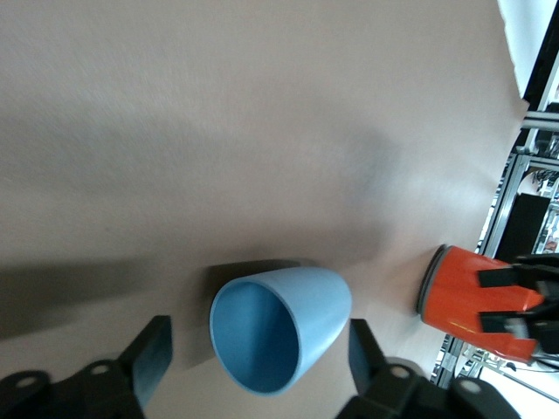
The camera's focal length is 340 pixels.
whats closer to the camera the surface at column 405, row 103 or the surface at column 212, row 43

The surface at column 212, row 43.

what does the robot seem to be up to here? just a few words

reaching to grip a light blue object

How much farther than the surface at column 91, row 142 is the cup located at column 301, row 319 from the camera (centimetres)? No need to be exact.

4cm.

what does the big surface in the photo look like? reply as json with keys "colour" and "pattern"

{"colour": "beige", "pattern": "plain"}

please estimate depth for the surface at column 461, row 234
(in centimetres) No need to be exact.

77cm.

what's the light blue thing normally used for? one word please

drinking

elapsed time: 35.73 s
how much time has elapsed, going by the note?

35.73 seconds

Give me the direct distance from the surface at column 452, row 283 to the cup located at column 301, row 319. (in centimetres) No need to be exact.

51cm.

